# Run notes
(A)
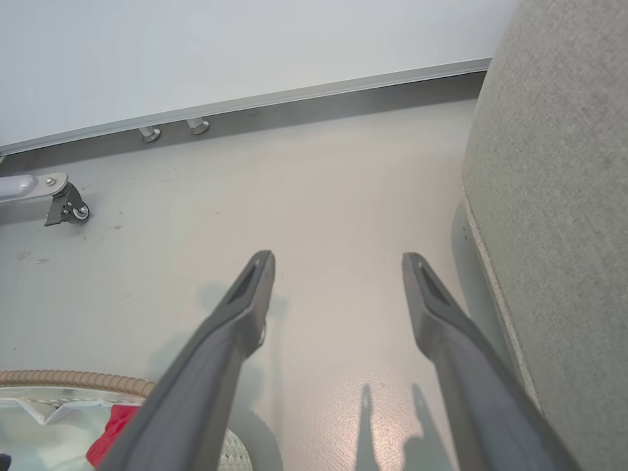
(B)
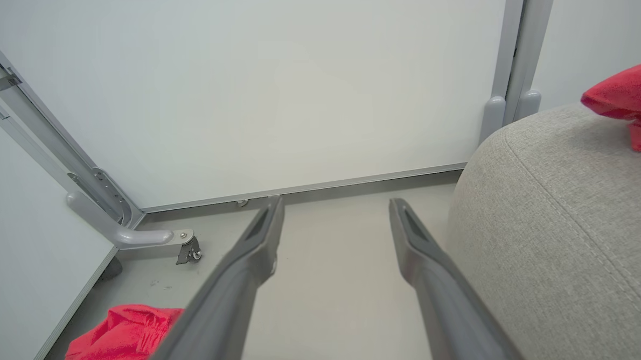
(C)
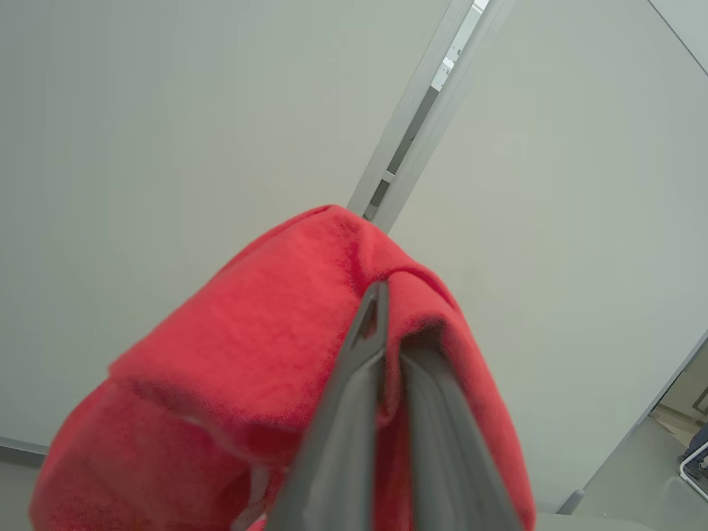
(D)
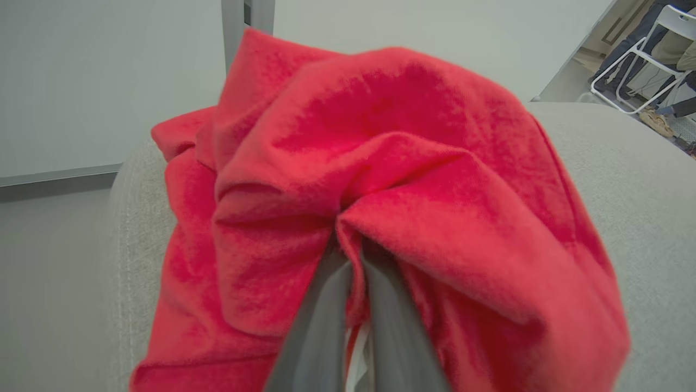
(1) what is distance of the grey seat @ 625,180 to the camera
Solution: 318 millimeters
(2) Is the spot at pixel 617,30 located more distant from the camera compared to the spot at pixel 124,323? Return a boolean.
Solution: true
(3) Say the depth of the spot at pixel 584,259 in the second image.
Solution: 173 millimeters
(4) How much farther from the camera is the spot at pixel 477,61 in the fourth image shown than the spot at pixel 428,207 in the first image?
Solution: 253 millimeters
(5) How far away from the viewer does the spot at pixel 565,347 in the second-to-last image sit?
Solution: 801 millimeters
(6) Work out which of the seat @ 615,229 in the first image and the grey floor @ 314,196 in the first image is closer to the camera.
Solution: the seat
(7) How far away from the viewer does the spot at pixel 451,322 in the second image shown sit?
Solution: 60 millimeters
